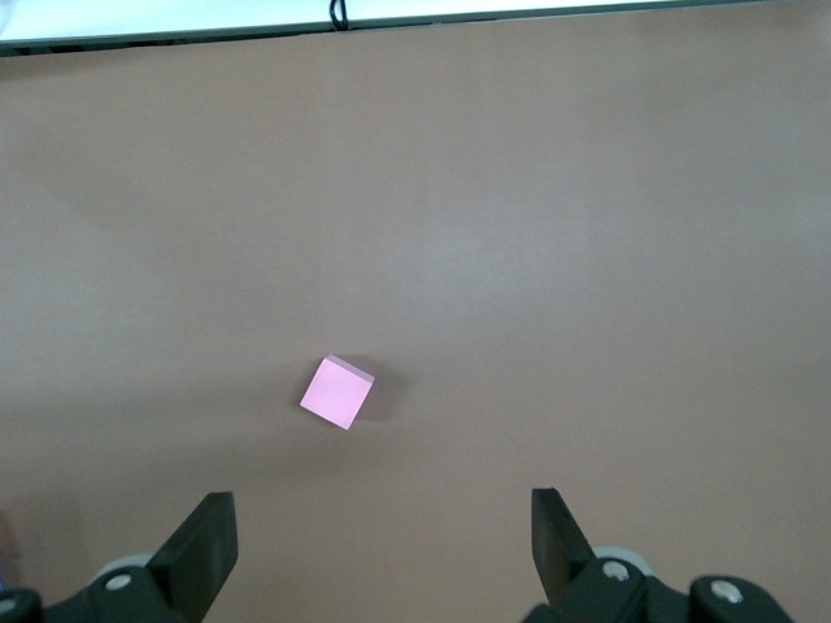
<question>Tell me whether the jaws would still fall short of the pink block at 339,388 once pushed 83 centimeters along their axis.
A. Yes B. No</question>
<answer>B</answer>
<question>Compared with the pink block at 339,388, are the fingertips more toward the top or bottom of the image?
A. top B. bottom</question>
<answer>B</answer>
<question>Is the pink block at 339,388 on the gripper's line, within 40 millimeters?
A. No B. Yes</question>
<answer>A</answer>
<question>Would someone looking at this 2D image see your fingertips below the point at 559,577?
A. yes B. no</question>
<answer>B</answer>
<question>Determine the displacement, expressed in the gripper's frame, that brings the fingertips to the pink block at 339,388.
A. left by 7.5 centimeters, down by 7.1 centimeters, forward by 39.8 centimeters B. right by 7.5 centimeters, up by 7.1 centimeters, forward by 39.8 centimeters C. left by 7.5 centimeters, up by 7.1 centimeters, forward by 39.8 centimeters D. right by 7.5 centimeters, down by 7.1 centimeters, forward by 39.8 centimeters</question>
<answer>A</answer>
